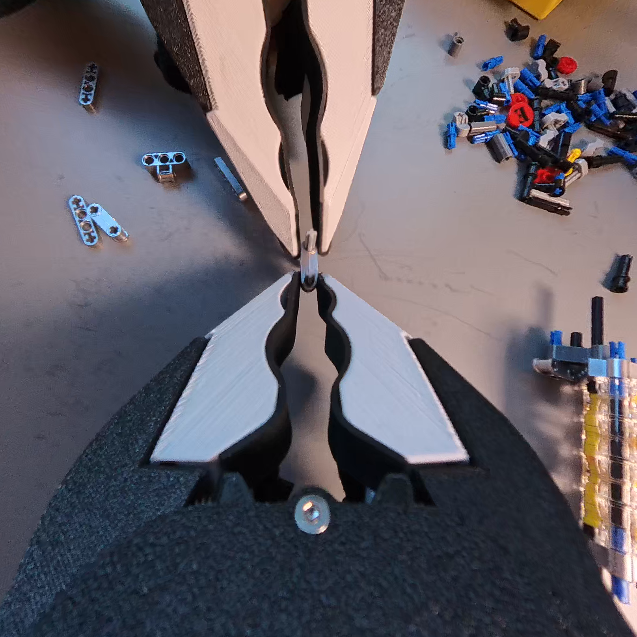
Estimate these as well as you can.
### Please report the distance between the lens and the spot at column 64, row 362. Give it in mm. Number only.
154

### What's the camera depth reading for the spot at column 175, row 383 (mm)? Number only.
80

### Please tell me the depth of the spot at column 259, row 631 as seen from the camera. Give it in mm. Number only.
41

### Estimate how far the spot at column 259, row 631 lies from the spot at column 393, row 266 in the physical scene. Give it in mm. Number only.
161

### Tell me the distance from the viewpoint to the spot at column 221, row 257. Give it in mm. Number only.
171

